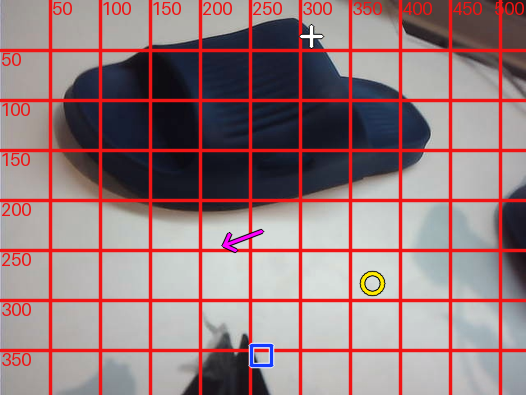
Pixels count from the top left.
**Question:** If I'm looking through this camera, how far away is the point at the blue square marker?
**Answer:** 7.0 inches

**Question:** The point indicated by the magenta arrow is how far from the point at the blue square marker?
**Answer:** 2.4 inches

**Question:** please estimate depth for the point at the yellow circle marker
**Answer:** 9.0 inches

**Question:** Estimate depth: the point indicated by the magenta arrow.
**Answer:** 8.2 inches

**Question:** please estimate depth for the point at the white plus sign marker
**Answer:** 8.9 inches

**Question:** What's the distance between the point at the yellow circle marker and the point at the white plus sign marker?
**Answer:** 6.1 inches

